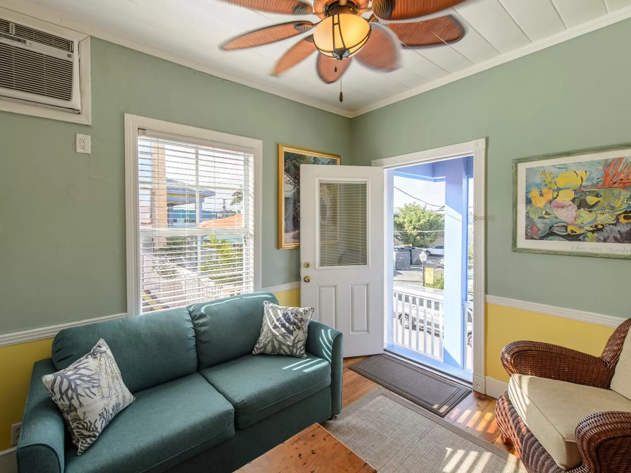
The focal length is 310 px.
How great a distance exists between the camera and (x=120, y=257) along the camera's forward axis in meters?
2.12

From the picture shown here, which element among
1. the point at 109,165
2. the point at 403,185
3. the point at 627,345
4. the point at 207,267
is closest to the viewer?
the point at 627,345

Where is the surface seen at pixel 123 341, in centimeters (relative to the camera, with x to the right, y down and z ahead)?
(-119, 65, 185)

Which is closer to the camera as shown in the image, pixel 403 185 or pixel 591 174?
pixel 591 174

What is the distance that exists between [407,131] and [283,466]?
2.90 metres

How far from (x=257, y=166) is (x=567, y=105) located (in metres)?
2.38

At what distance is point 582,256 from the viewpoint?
2112mm

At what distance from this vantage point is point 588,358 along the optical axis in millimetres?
1841

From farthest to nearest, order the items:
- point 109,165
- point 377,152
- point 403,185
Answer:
point 403,185
point 377,152
point 109,165

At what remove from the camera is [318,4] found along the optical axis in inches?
54.5

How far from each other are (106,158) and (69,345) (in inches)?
47.2

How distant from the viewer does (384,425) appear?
7.15 ft

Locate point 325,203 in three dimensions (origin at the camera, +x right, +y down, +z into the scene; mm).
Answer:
(104, -347, 3232)

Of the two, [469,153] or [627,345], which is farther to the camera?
[469,153]

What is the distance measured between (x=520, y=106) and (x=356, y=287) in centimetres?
209

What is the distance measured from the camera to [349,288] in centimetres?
323

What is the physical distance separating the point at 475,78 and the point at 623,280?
181cm

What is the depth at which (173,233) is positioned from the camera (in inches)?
93.2

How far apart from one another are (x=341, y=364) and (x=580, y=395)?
135 centimetres

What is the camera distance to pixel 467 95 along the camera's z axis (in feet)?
8.66

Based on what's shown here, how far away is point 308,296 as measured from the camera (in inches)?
122

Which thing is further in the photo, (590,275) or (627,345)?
(590,275)

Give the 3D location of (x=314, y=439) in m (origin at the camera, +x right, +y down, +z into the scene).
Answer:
(-0.01, 0.95, 1.43)
